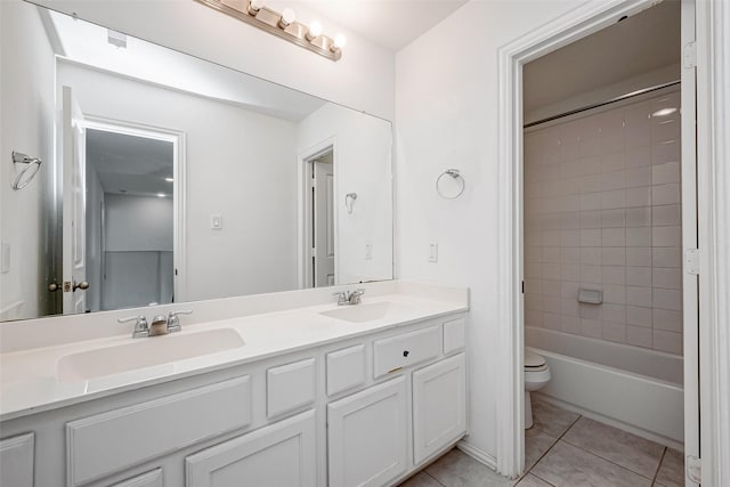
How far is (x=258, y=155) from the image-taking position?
5.30ft

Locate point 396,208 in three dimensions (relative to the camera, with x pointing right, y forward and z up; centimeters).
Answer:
(22, 214, 24)

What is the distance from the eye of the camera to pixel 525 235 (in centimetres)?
296

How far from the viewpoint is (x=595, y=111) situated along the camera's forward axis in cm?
246

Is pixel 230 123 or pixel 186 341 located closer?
pixel 186 341

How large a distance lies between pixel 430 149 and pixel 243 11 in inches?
47.2

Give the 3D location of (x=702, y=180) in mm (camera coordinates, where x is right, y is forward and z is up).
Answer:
(1151, 1061, 214)

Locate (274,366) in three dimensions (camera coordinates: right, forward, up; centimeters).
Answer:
(-30, 102, -40)

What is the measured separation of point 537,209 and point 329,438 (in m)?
2.63

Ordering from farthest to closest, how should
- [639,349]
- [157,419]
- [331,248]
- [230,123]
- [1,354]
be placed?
[639,349]
[331,248]
[230,123]
[1,354]
[157,419]

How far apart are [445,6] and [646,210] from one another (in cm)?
198

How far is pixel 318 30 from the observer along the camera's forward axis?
1663 mm

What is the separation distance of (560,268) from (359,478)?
2.38m

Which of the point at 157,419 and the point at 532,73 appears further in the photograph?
the point at 532,73

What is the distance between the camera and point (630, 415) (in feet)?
6.19

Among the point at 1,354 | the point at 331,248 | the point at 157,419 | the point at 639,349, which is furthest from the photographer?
the point at 639,349

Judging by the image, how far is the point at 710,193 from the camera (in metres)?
1.04

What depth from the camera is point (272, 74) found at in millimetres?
1622

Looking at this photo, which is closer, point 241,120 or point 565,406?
point 241,120

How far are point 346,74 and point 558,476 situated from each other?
2455 millimetres

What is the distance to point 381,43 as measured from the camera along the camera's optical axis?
80.0 inches

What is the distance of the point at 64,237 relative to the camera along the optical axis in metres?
1.15

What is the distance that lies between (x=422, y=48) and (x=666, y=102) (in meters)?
1.74
